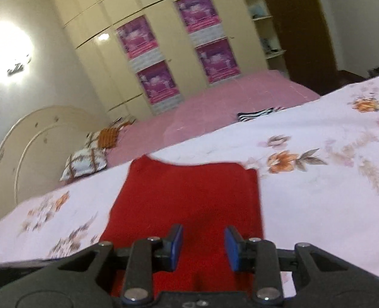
Guess how far the curved cream headboard at (19,144) is from the lens. [m] Format: JSON
Answer: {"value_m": 1.33}
The pink cover at (224,105) — depth? [m] Format: JSON
Answer: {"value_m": 1.41}
Please verify whether the lens is less than 4 m from the spot at pixel (127,135). Format: JSON
Answer: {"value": true}
Find the distance between the spot at pixel (143,66) and the dark wooden door at (294,24). [m] Format: JSON
Answer: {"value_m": 2.03}
If I'm looking through this camera, how far away is the spot at pixel (87,46)? [m] Format: JSON
Answer: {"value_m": 2.32}
In terms of distance from the camera, by what margin does the dark wooden door at (294,24) exceed the wide bed at (345,183)? [m] Format: JSON
Answer: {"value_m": 2.15}
The spot at pixel (96,227) — depth? [m] Format: JSON
Answer: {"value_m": 0.40}
